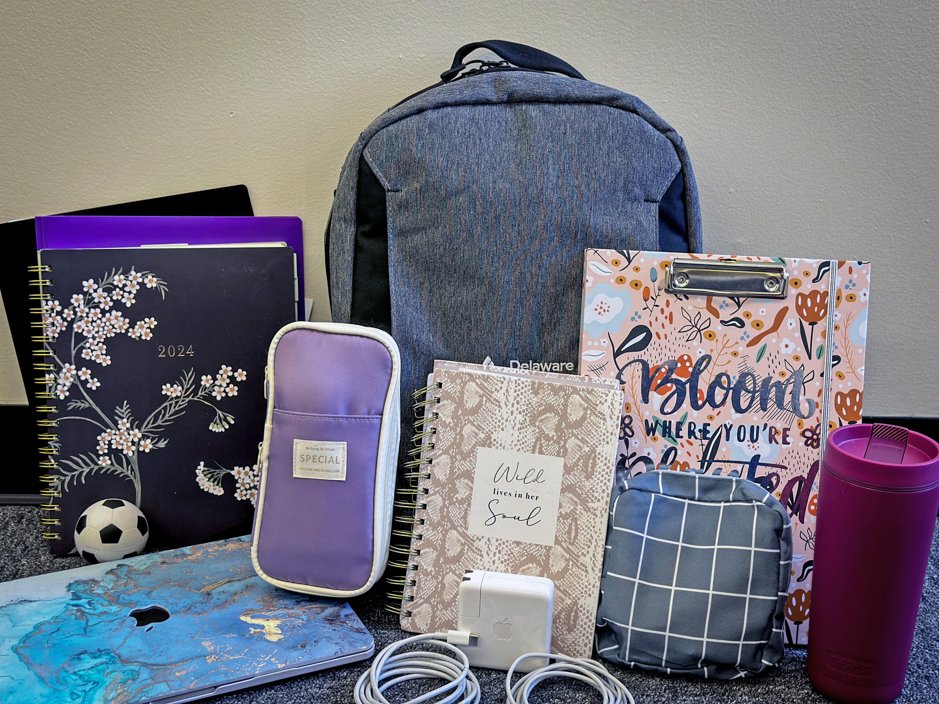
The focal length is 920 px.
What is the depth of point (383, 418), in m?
0.71
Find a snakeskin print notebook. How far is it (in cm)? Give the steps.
Location: (511, 490)
Edge pixels: (455, 625), (528, 372)
Span in the image = √((528 − 455)² + (625 − 372)²) = 263 px
True span ≈ 20.2 cm
Distance = focal length × true span ÷ span in the image = 920 × 20.2 ÷ 263 = 70.7 cm
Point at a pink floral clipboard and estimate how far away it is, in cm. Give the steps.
Location: (731, 373)
Edge pixels: (633, 252), (807, 637)
Span in the image = √((807 − 633)² + (637 − 252)²) = 422 px
True span ≈ 33.5 cm
Distance = focal length × true span ÷ span in the image = 920 × 33.5 ÷ 422 = 73.0 cm
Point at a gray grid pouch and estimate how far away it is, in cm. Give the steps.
Location: (694, 575)
Edge pixels: (694, 673), (696, 474)
Span in the image = √((696 − 694)² + (673 − 474)²) = 199 px
True span ≈ 14.3 cm
Distance = focal length × true span ÷ span in the image = 920 × 14.3 ÷ 199 = 66.1 cm
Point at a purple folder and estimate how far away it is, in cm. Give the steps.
Location: (169, 234)
Edge pixels: (36, 226), (302, 241)
Span in the image = √((302 − 36)² + (241 − 226)²) = 266 px
True span ≈ 24.0 cm
Distance = focal length × true span ÷ span in the image = 920 × 24.0 ÷ 266 = 83.0 cm
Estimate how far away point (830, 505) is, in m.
0.61
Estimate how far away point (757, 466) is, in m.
0.72
